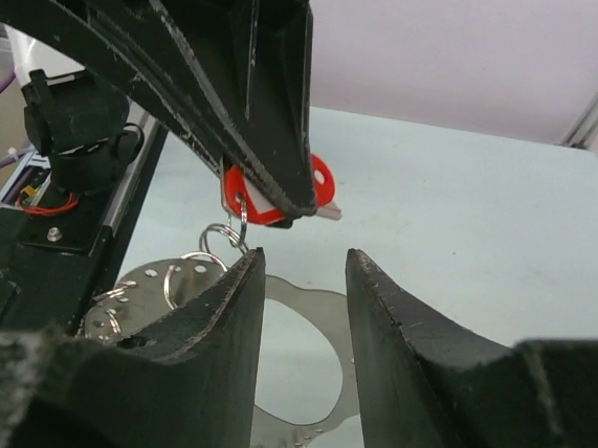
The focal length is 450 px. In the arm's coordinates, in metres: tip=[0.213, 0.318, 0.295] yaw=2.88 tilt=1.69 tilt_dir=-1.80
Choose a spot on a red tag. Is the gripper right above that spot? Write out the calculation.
Red tag: at (265, 215)
Going straight down, the gripper lands: below the image
Gap right in the image ≈ -0.015 m
Gap up in the image ≈ 0.007 m
Image right, in the arm's axes = (cos(yaw), sin(yaw)) = (cos(2.88), sin(2.88)) = (-0.966, 0.259)
Image up, in the arm's axes = (-sin(yaw), cos(yaw)) = (-0.259, -0.966)
Move = gap right · image right + gap up · image up = -0.015 · (-0.966, 0.259) + 0.007 · (-0.259, -0.966) = (0.013, -0.011) m
Goal = tip + move = (0.213, 0.318) + (0.013, -0.011) = (0.226, 0.307) m
Length of the move = √(0.013² + (-0.011)²) = 0.017 m
Lined up (within 0.02 m)? 0.017 < 0.02, so yes
